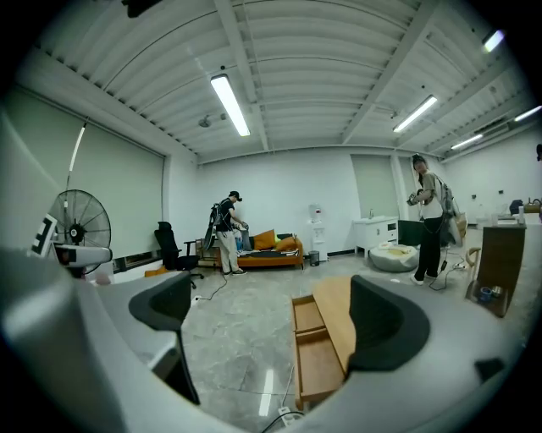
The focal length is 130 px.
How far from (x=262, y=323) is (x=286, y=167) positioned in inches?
118.79

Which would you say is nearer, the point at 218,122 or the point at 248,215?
the point at 218,122

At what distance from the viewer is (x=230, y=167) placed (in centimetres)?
315.4

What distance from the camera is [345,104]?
1.65m

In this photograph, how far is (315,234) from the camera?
2.63 metres

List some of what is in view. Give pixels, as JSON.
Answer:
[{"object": "drawer", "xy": [315, 350]}]

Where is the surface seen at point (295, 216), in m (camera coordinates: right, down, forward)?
(0.640, 0.072, 2.948)

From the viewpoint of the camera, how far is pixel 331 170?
2898 millimetres

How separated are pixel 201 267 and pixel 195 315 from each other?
1.76 metres

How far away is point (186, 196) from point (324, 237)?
327.9 cm

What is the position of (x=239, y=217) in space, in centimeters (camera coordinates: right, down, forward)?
(-71.7, 11.7, 308.2)

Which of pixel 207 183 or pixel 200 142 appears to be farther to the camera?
pixel 207 183

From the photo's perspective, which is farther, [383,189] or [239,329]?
[383,189]

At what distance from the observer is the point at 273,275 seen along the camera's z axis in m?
2.21

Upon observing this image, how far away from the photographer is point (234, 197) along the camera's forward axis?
2.48 m

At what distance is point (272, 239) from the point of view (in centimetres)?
263.7

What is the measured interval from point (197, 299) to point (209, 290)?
0.900 ft

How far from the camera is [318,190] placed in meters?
2.91
